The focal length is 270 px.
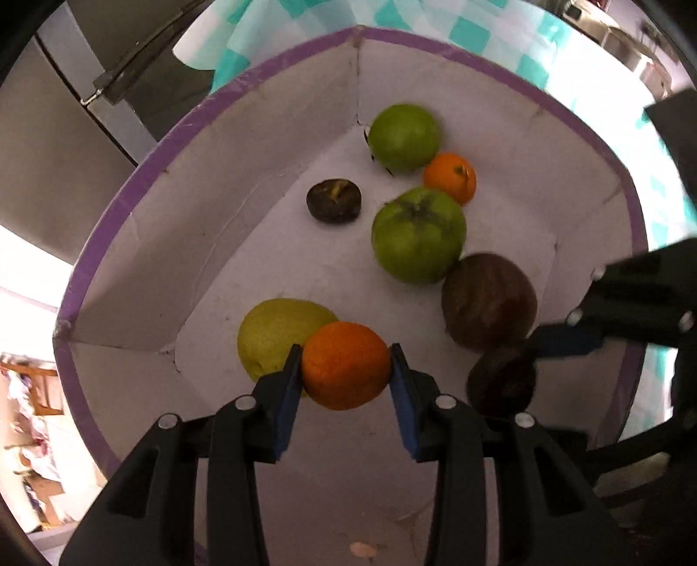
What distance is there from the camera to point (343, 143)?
0.234m

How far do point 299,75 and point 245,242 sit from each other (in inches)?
5.45

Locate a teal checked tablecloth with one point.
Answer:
(471, 37)

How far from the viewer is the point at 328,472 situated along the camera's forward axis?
0.160 m

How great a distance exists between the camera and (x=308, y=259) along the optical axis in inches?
7.98

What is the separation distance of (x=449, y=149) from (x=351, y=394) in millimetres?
224

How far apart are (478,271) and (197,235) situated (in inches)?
7.09

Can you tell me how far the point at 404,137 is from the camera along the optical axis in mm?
180

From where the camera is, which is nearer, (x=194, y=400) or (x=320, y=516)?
(x=320, y=516)

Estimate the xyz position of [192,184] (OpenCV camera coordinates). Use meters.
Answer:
(-0.093, -0.062, 0.134)

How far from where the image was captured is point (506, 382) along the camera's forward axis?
104 mm

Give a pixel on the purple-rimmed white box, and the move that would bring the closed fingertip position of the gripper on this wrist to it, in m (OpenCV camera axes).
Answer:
[261, 183], offset (-0.067, -0.115, 0.059)

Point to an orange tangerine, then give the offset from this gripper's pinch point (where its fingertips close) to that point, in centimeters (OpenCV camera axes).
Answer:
(346, 365), offset (0.0, -0.6, -3.3)

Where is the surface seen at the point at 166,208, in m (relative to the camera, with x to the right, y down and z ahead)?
(-0.105, -0.046, 0.125)

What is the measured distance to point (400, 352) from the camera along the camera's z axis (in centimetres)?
11.1

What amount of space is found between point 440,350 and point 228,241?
0.179 meters

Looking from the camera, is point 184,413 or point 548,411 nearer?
point 548,411

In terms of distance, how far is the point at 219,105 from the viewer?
118 mm

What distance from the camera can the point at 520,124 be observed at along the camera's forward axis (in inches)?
5.82

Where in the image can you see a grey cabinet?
[65,109]

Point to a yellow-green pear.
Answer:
(272, 335)
